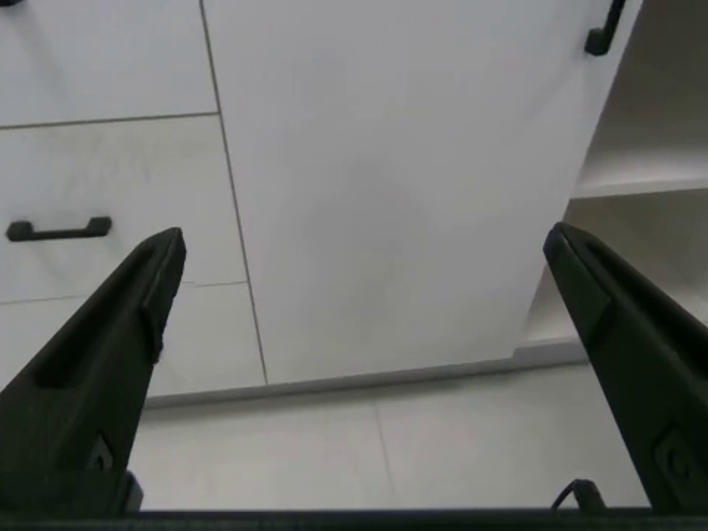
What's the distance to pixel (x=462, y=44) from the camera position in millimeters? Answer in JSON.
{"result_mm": 452}
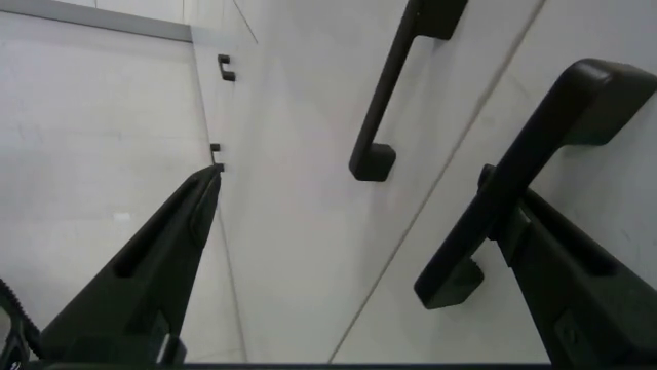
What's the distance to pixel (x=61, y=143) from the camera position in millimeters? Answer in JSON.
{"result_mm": 1015}
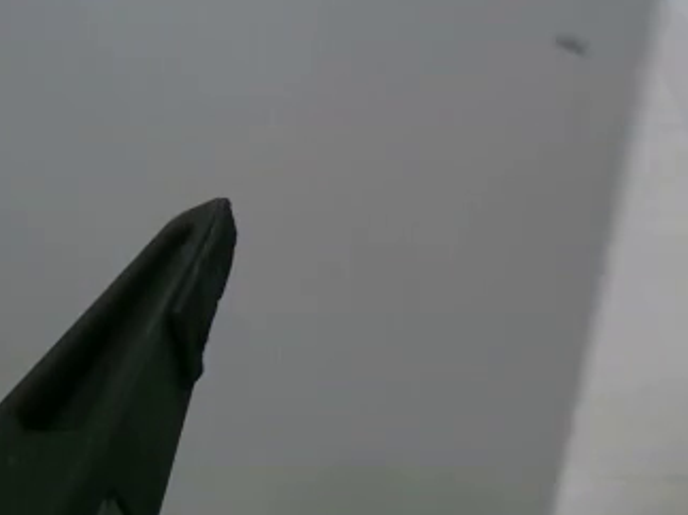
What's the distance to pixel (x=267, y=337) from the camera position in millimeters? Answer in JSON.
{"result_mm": 423}
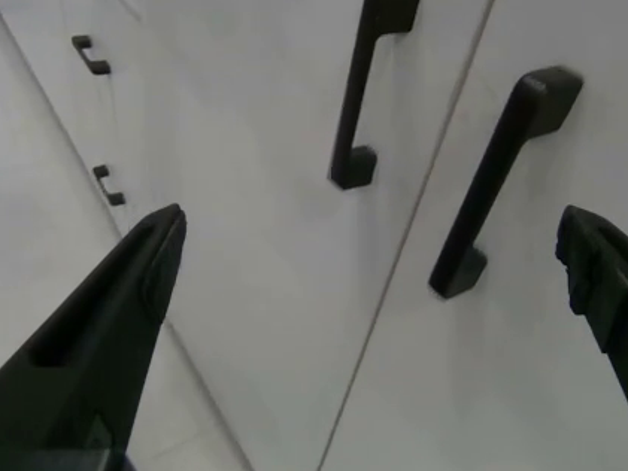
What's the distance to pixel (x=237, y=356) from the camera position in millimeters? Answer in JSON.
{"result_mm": 503}
